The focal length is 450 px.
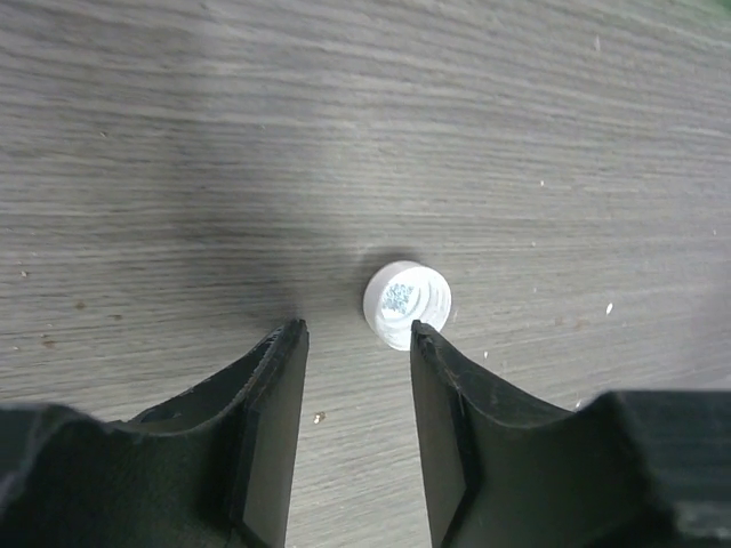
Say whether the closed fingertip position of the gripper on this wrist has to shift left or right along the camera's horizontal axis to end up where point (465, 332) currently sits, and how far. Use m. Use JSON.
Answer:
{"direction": "right", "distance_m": 0.045}

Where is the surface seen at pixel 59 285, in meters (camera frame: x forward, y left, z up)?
(0.116, 0.080, -0.003)

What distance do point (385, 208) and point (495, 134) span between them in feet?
0.159

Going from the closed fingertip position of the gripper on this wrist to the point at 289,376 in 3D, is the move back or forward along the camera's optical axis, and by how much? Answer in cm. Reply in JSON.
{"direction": "back", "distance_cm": 3.8}

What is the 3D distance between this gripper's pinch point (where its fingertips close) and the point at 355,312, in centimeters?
1.3

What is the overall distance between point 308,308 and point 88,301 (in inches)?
2.53

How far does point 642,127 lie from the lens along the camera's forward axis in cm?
19.0

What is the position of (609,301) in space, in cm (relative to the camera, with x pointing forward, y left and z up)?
(23.0, -12.5, -1.3)

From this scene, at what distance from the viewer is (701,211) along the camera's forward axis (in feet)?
0.772

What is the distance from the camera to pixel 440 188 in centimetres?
15.6

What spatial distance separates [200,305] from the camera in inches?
5.30

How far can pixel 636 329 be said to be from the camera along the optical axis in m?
0.253

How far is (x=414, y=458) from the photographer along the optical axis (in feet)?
0.685

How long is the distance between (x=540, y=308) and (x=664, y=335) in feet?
0.393

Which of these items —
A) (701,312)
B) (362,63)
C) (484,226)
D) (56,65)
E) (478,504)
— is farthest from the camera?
(701,312)

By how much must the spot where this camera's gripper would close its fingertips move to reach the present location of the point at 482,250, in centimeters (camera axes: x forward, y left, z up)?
(2.7, -4.9, 2.8)

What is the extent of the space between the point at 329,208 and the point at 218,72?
4.9 centimetres

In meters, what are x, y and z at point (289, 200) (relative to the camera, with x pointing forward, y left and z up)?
(0.134, 0.023, 0.023)

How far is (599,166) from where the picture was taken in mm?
187

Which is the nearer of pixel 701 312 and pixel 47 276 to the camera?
pixel 47 276

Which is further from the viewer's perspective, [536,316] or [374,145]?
[536,316]

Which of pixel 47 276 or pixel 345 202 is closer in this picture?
pixel 47 276

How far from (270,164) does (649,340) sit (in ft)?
0.816

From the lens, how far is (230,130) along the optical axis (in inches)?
4.70

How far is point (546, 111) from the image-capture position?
0.164 meters

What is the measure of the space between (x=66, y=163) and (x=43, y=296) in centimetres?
3.5

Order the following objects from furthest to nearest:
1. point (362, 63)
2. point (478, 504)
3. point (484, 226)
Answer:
point (484, 226), point (362, 63), point (478, 504)
